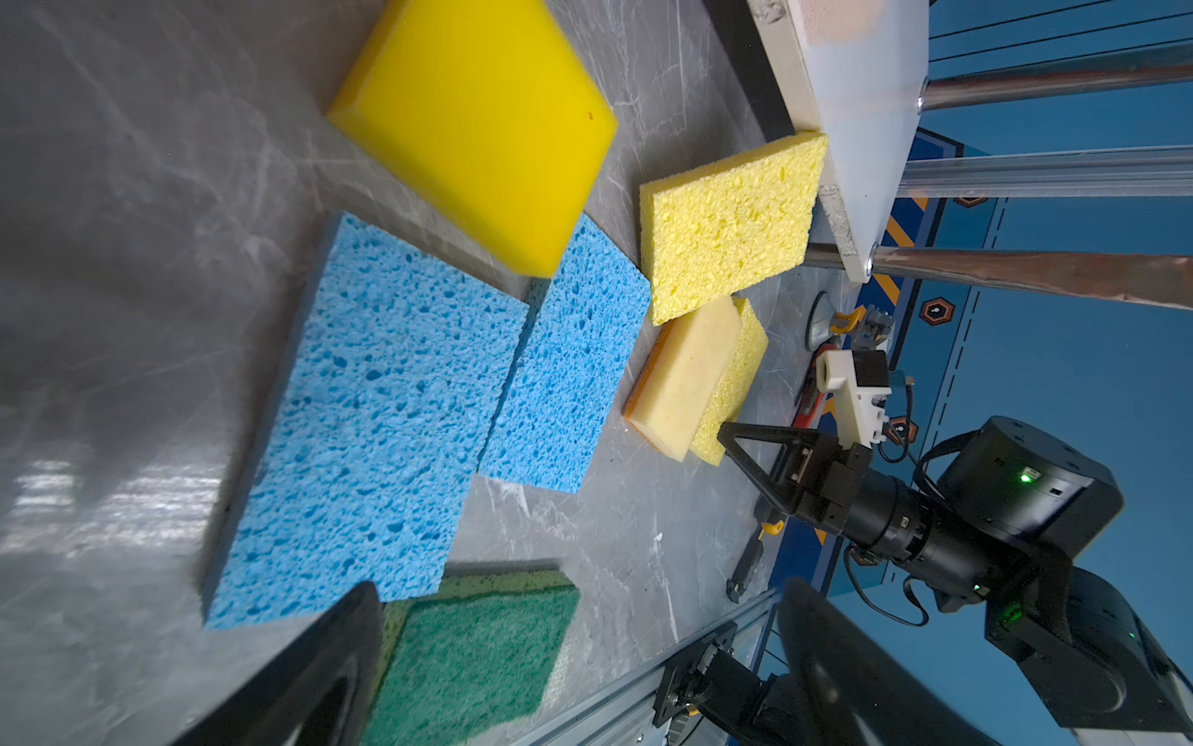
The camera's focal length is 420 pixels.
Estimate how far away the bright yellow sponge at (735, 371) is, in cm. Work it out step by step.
Real size ≈ 12.6 cm
Endpoints: (709, 462), (753, 313)
Apparent size = √((753 − 709)² + (462 − 313)²) = 155 px
Depth = focal length × real size / apparent size = 420 × 12.6 / 155 = 34.1 cm
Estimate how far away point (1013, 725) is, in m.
0.564
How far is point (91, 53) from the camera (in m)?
0.093
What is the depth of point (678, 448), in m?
0.297
